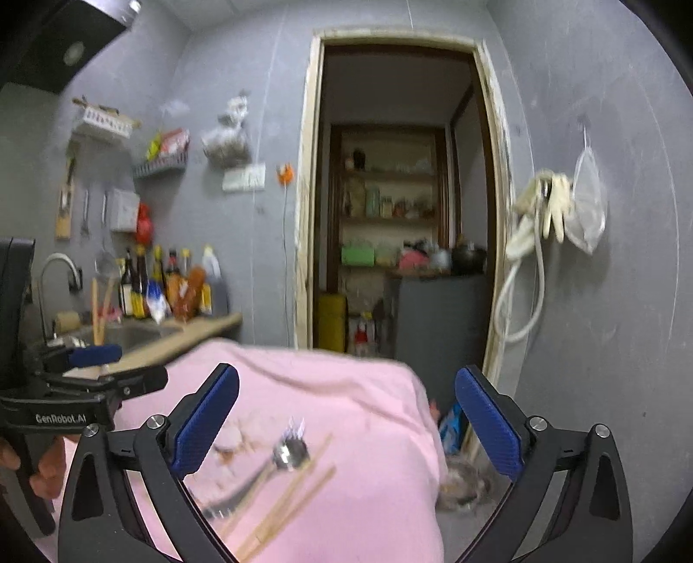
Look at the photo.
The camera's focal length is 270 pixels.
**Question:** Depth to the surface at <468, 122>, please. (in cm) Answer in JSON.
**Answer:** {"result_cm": 138.4}

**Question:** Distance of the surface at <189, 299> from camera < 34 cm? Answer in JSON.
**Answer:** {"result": false}

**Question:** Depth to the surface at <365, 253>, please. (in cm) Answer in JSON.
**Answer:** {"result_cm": 203.4}

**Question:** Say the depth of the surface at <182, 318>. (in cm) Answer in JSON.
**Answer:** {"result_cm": 79.2}

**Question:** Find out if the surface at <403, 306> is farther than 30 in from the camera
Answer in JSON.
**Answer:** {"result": true}

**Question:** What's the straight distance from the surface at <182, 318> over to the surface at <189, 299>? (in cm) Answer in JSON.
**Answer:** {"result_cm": 7.0}

